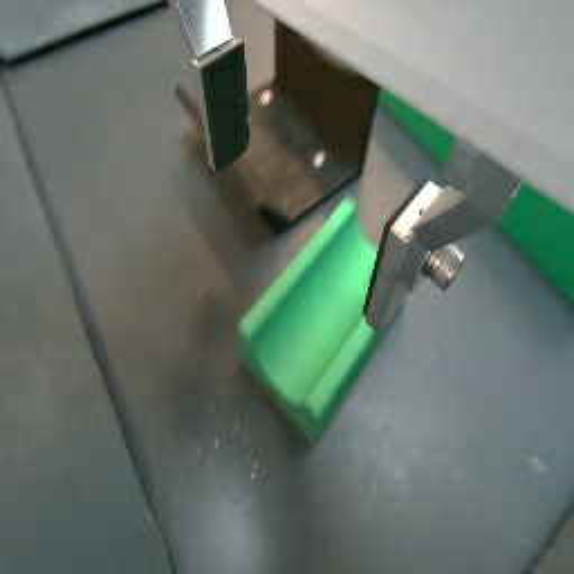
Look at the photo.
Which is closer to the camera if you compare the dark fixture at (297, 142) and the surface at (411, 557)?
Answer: The surface at (411, 557) is closer to the camera.
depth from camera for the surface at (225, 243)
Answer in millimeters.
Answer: Its depth is about 260 millimeters.
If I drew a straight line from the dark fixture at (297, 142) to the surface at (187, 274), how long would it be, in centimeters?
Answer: Looks like 12.7 centimeters.
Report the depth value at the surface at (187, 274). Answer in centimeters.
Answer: Roughly 24.8 centimeters.
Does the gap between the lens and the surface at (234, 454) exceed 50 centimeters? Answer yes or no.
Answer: No
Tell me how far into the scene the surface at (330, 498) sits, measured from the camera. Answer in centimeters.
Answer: 18.7 centimeters from the camera.
